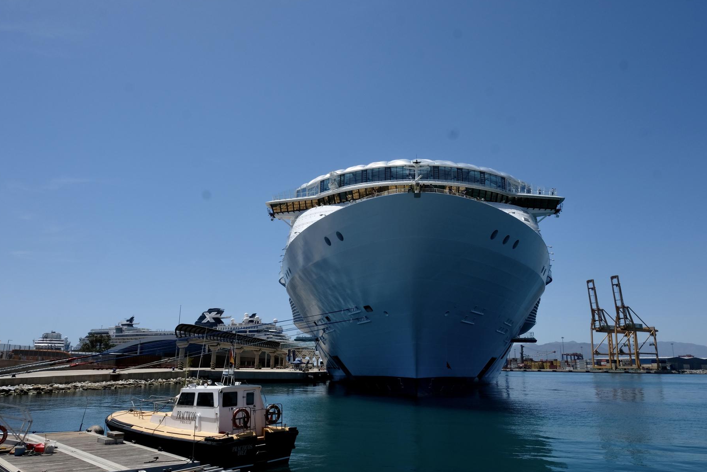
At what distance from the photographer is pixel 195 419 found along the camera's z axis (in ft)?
40.2

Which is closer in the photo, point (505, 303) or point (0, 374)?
point (0, 374)

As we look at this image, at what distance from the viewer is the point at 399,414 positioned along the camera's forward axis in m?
20.0

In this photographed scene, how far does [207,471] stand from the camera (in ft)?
32.7

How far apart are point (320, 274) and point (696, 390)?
50.2 m

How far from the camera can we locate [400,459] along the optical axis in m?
13.0

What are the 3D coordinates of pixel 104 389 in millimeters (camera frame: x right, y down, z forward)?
(-18718, 11511, 35734)

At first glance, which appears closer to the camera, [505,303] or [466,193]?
[505,303]

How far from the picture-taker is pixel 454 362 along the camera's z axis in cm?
2325

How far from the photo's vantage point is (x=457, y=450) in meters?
13.9

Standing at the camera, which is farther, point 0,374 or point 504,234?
point 504,234

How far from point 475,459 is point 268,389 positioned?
28.7 meters

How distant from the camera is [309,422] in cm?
1953

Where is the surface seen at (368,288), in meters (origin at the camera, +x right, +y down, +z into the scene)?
(0.72, 2.44, 21.96)

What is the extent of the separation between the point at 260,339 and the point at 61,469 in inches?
1678

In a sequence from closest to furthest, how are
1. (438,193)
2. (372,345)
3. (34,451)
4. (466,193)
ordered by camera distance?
(34,451), (438,193), (372,345), (466,193)

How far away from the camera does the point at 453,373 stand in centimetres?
2351

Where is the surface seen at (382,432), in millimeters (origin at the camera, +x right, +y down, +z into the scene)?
(1050, 6989, 16692)

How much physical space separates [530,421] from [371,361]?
8006 mm

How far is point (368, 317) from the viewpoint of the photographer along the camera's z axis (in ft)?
74.6

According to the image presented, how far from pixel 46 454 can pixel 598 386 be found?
57.3m

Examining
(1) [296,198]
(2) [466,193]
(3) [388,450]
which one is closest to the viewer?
(3) [388,450]

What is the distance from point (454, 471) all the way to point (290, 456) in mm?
4556
